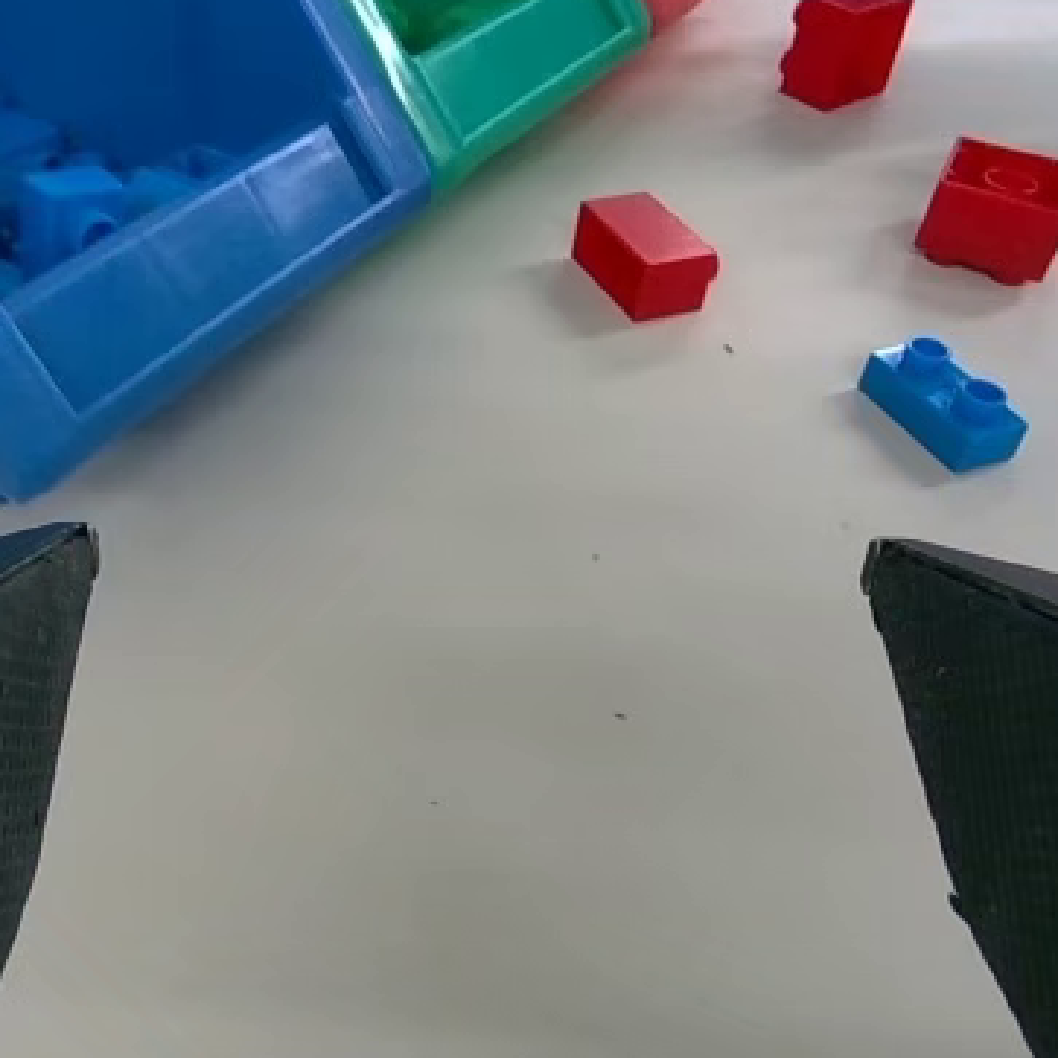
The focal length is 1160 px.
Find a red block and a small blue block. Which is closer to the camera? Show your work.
Red block: at (631, 246), depth: about 25.4 cm
Small blue block: at (963, 418), depth: about 22.1 cm
Depths: 22.1 < 25.4
Answer: small blue block
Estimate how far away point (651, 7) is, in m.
0.317
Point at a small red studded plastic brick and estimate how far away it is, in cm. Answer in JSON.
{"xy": [840, 62], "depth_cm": 33.7}
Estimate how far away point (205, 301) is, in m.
0.195
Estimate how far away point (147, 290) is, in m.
0.187
